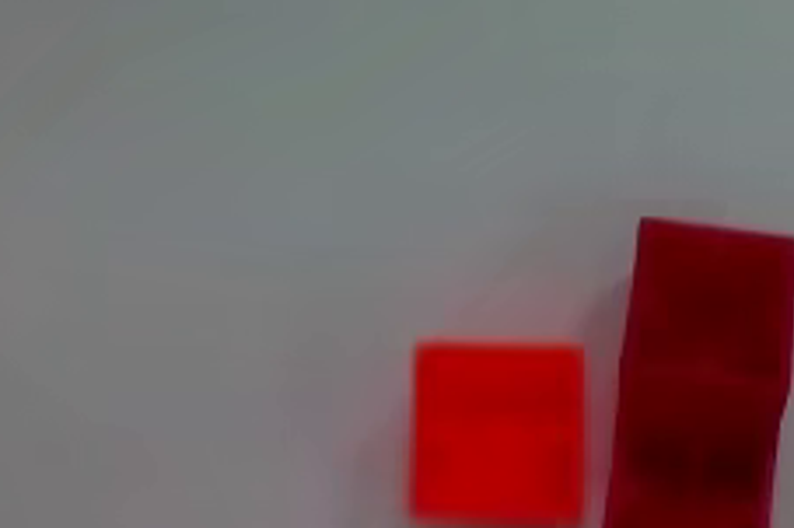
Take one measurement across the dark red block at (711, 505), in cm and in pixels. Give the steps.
Real size ≈ 1.5 cm
Opposite edges: (605, 495), (772, 512)
Size in pixels = √((772 − 605)² + (512 − 495)²) = 168 px
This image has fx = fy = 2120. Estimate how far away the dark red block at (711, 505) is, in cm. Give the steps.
Distance from the camera = focal length × real size ÷ size in pixels = 2120 × 1.5 ÷ 168 = 18.9 cm
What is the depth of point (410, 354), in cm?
20.6
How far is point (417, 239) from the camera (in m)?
0.208
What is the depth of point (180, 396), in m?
0.206
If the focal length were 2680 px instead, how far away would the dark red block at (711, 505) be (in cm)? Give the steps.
Distance from the camera = focal length × real size ÷ size in pixels = 2680 × 1.5 ÷ 168 = 23.9 cm
